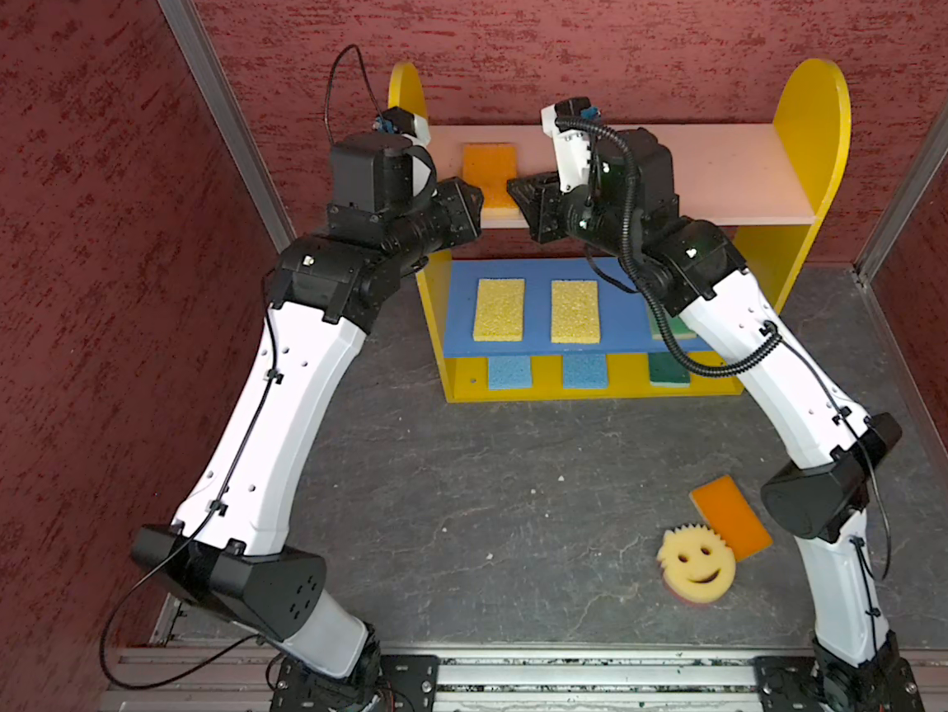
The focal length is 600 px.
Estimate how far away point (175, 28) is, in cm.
87.3
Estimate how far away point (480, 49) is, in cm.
91.6
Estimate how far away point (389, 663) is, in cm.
76.5
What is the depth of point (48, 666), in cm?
66.2
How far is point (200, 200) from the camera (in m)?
0.947
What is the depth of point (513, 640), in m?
0.790
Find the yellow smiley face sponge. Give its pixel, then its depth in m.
(694, 563), 0.826 m
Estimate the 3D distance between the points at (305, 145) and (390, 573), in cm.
73.7
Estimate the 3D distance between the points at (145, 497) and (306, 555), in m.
0.511
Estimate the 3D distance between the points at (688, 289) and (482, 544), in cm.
54.5
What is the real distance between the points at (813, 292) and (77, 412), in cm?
120.5
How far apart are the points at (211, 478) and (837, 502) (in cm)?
49.4
